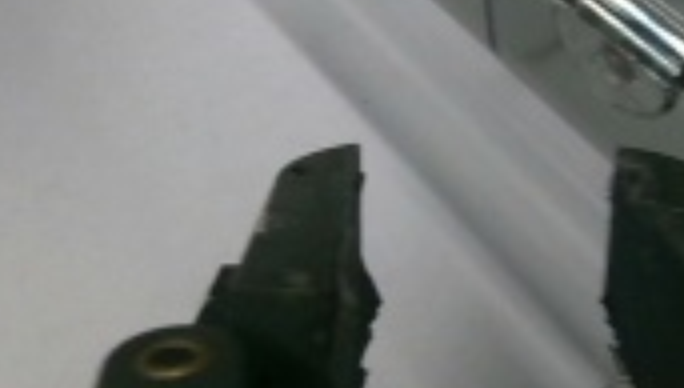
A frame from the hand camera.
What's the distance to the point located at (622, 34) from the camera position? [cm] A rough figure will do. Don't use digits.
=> ten centimetres
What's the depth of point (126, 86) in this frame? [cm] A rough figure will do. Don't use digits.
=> seventeen centimetres
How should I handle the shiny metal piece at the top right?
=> Touch it gently with something soft so its polished surface doesn't get scratched.
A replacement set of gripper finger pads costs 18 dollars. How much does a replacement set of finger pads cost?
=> A replacement set of finger pads costs 18 dollars.
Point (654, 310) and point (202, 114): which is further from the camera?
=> point (202, 114)
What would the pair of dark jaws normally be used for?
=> Gripping and picking up objects
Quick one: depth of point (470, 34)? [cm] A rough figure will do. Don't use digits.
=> sixteen centimetres
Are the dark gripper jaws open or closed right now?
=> The jaws are open, with a gap between them.
